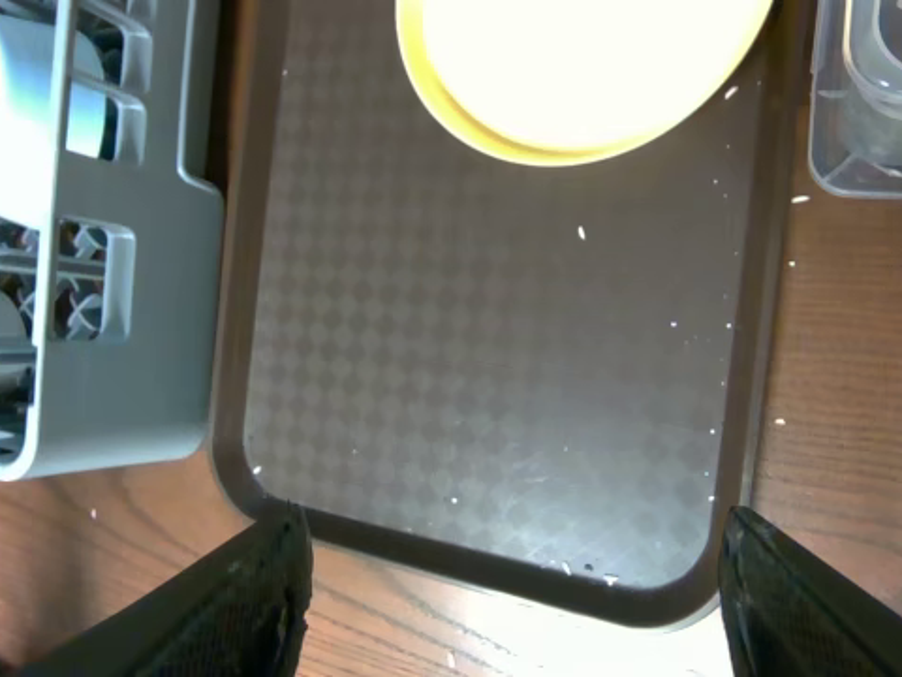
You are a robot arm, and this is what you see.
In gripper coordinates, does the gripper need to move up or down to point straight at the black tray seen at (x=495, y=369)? down
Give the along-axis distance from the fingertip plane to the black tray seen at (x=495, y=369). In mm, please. 208 millimetres
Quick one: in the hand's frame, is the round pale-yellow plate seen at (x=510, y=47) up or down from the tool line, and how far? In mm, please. 76 millimetres up
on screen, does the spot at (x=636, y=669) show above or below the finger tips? below
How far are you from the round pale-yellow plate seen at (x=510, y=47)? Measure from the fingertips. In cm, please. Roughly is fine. 28 centimetres
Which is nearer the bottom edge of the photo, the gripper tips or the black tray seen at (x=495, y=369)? the gripper tips
